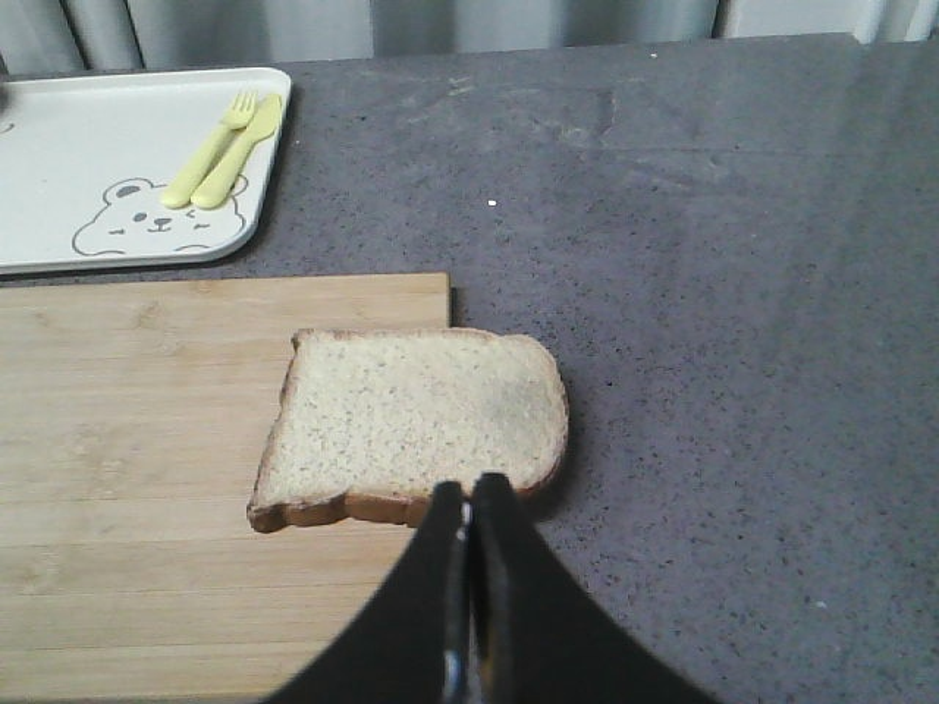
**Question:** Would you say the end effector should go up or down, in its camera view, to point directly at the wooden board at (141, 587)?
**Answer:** Down.

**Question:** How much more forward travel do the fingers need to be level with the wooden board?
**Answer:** 0.144 metres.

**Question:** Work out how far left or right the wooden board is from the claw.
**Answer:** Left 0.136 metres.

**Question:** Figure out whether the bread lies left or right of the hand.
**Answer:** Left.

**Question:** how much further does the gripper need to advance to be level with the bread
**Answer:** 0.206 metres.

